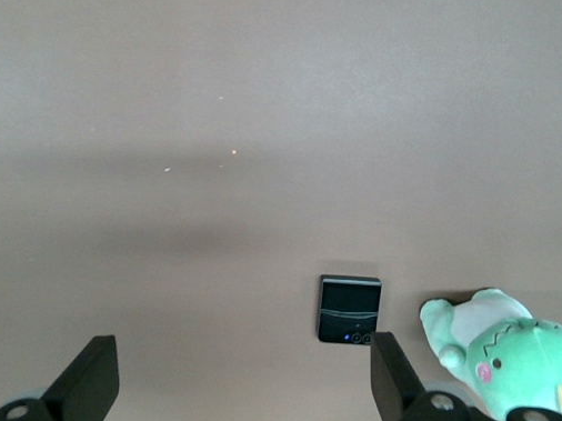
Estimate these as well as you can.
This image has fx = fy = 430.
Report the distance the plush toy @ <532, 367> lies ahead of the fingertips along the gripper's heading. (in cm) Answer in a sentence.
Only counting the approach direction, the plush toy @ <532, 367> is forward of the fingertip plane by 17.6 cm.

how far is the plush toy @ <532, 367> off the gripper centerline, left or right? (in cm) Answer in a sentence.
The left/right displacement of the plush toy @ <532, 367> relative to the tool tip is 22.9 cm right.

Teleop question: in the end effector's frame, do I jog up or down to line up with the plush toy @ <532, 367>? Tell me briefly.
It's down.

